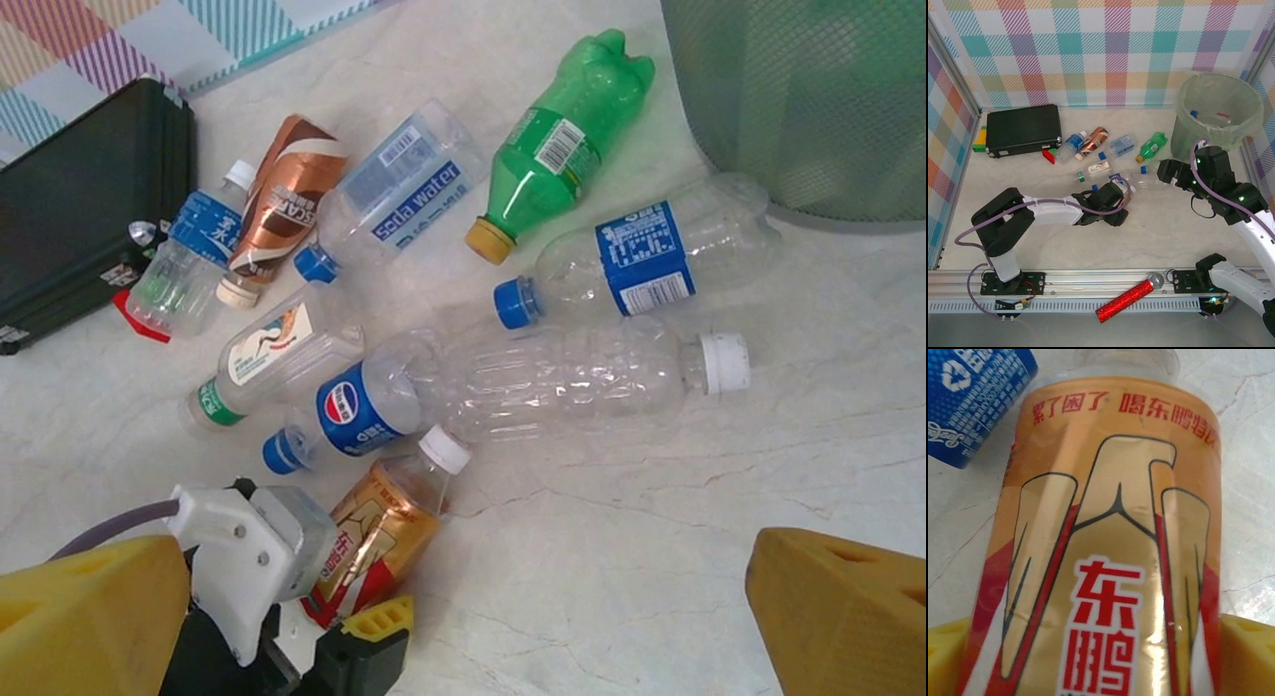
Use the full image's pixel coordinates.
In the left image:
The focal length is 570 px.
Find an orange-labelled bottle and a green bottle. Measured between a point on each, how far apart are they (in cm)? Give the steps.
Orange-labelled bottle: at (380, 528), depth: about 32.3 cm
Green bottle: at (557, 140), depth: about 34.5 cm
Gap in the image plane: about 25.2 cm
Depth gap = 34.5 - 32.3 = 2.2 cm
Total distance = sqrt(gap in the image plane^2 + depth gap^2) = sqrt(25.2^2 + 2.2^2) = 25.3 cm
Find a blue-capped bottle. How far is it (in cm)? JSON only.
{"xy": [637, 262], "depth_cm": 30.3}
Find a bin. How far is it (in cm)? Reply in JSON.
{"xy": [811, 101], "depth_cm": 22.8}
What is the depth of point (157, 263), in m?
0.473
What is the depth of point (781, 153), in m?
0.270
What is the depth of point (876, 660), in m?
0.067
